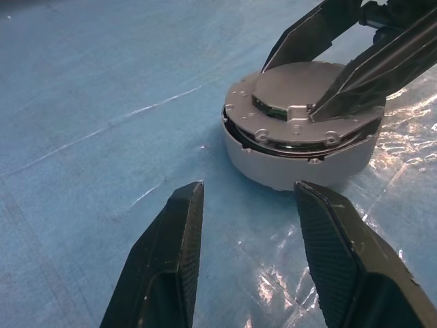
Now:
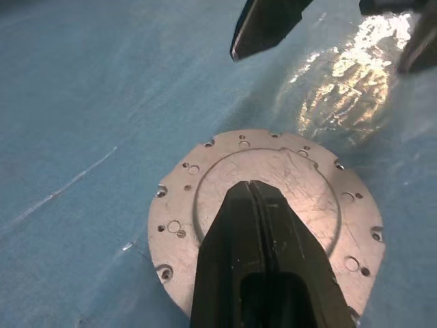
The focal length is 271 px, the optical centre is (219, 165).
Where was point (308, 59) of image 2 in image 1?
hidden
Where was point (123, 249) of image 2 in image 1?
[199, 147]
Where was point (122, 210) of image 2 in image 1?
[201, 125]
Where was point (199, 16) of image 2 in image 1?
[281, 7]
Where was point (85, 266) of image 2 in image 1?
[171, 151]
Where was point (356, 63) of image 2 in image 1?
hidden
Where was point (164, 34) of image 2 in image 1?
[249, 16]
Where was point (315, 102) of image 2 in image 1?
hidden
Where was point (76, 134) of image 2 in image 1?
[172, 72]
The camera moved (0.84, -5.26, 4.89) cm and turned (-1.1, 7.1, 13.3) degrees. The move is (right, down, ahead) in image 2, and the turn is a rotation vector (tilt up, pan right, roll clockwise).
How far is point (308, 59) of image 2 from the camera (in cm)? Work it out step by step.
Same point in image 1: hidden, so can't triangulate
Depth ≈ 22.9 cm
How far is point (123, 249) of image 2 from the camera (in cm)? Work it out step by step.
Same point in image 1: (199, 147)
Lens distortion: small
Without the rotation = (199, 147) rotated by (1.1, -7.1, -13.3) degrees = (161, 151)
Disparity in y = 151 - 249 = -98 px
Pixels from centre = 151 - 165 = -14 px
Depth = (focal length · move down - pixels from centre · move ahead) / disparity = (271 · (-5.26) - (-14) · 4.89) / (-98) = (-1425.46 - (-68.46)) / (-98) = -1357 / (-98) = 13.8 cm
